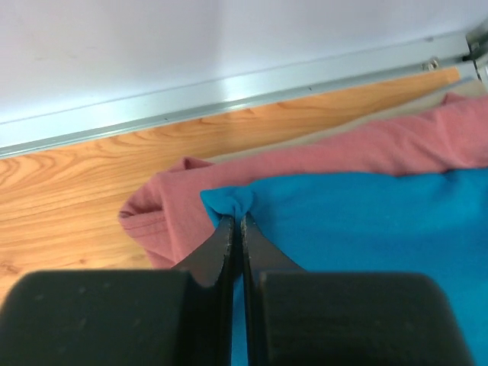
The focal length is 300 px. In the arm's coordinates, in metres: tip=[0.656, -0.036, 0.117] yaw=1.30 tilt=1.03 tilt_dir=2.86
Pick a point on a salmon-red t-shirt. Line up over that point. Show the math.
Salmon-red t-shirt: at (320, 160)
Spot straight below the gripper: (237, 225)
Offset right in the picture ≈ 0.047 m
Offset up in the picture ≈ 0.035 m
Picture right, in the arm's axes = (cos(yaw), sin(yaw)) = (cos(1.30), sin(1.30)) = (0.267, 0.964)
Picture up, in the arm's axes = (-sin(yaw), cos(yaw)) = (-0.964, 0.267)
Move = offset right × picture right + offset up × picture up = 0.047 × (0.267, 0.964) + 0.035 × (-0.964, 0.267) = (-0.021, 0.055) m
Goal = tip + move = (0.656, -0.036) + (-0.021, 0.055) = (0.635, 0.019) m
Distance to move = √((-0.021)² + 0.055²) = 0.059 m
Already lined up (within 0.02 m)? 0.059 ≥ 0.02, so no
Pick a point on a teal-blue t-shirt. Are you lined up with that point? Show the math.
Teal-blue t-shirt: at (366, 221)
Spot straight below the gripper: (237, 225)
Offset right in the picture ≈ 0.070 m
Offset up in the picture ≈ 0.000 m
Picture right, in the arm's axes = (cos(yaw), sin(yaw)) = (cos(1.30), sin(1.30)) = (0.267, 0.964)
Picture up, in the arm's axes = (-sin(yaw), cos(yaw)) = (-0.964, 0.267)
Move = offset right × picture right + offset up × picture up = 0.070 × (0.267, 0.964) + 0.000 × (-0.964, 0.267) = (0.019, 0.067) m
Goal = tip + move = (0.656, -0.036) + (0.019, 0.067) = (0.675, 0.031) m
Distance to move = √(0.019² + 0.067²) = 0.070 m
Lined up (within 0.02 m)? 0.070 ≥ 0.02, so no
